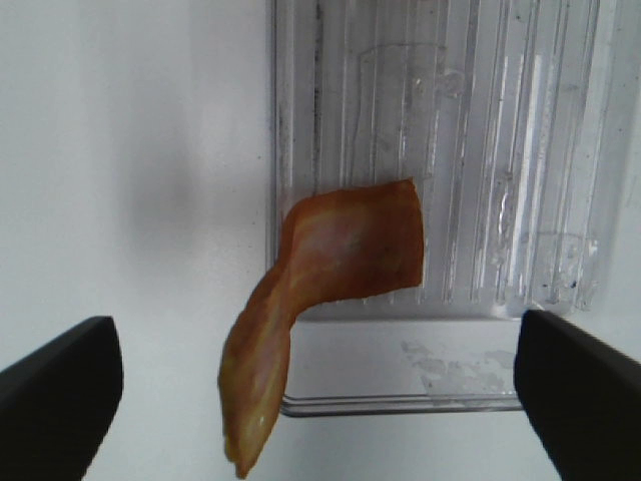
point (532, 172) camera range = 7.5 inches
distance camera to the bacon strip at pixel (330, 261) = 7.3 inches
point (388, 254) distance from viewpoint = 7.4 inches
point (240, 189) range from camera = 7.2 inches
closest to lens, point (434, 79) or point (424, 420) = point (434, 79)
